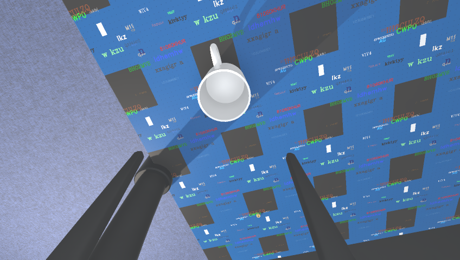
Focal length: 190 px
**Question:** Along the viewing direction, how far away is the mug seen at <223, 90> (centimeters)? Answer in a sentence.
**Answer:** Looking through the camera, the mug seen at <223, 90> is about 38.7 centimetres away.

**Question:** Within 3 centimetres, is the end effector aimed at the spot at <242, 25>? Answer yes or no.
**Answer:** No

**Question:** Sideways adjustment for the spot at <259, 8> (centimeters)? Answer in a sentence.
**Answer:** The lateral shift required before the jaws line up with the spot at <259, 8> is 5.8 centimetres right.

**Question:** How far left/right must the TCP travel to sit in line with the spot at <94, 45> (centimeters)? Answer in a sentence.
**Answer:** The horizontal offset in the image from the tool tip to the spot at <94, 45> is 24.7 centimetres left.

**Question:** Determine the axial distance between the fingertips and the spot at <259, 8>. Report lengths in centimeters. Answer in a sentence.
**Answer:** The approach-axis offset between the TCP and the spot at <259, 8> is 30.5 centimetres.

